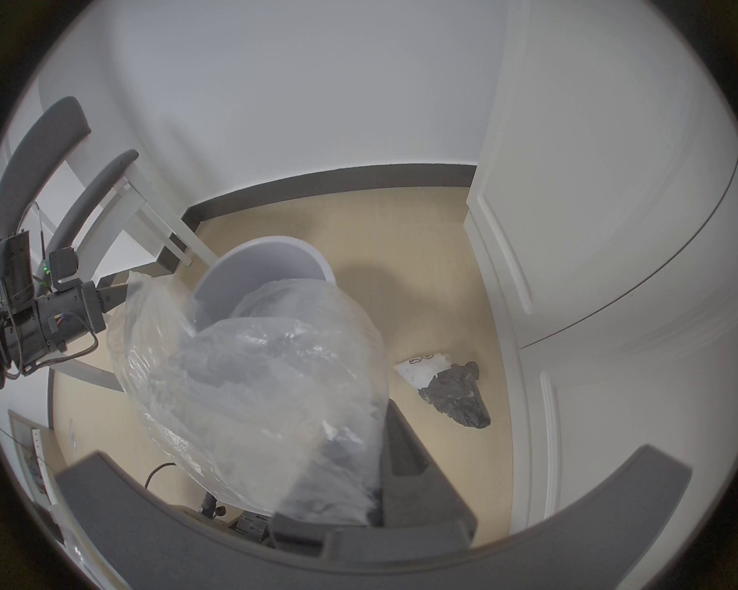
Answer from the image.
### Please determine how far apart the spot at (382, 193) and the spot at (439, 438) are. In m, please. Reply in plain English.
distance from the spot at (382, 193) to the spot at (439, 438) is roughly 0.723 m

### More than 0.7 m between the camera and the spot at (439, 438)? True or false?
false

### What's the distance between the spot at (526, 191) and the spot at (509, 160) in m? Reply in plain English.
The estimated distance from the spot at (509, 160) to the spot at (526, 191) is 0.077 m.

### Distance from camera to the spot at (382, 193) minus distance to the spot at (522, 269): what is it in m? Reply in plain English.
Seen from the camera, the spot at (382, 193) lies further off than the spot at (522, 269) by about 0.365 m.

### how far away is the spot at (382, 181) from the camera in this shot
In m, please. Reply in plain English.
The estimated depth of the spot at (382, 181) from the camera is 0.634 m.

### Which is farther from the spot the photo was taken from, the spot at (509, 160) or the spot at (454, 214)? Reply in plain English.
Of the spot at (509, 160) and the spot at (454, 214), the camera is farther from the spot at (454, 214).

